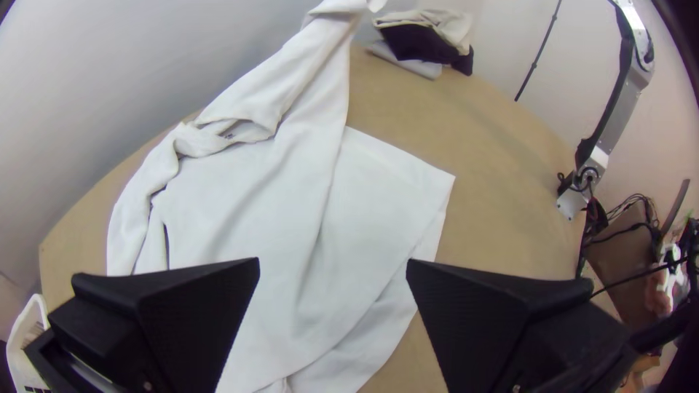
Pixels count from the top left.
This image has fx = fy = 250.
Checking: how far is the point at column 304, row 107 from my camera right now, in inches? 15.6in
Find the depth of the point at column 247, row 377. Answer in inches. 8.4in
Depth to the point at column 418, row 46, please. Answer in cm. 52.1cm
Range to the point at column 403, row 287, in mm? 279mm
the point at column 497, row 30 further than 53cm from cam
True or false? true
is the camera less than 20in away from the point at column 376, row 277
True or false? true
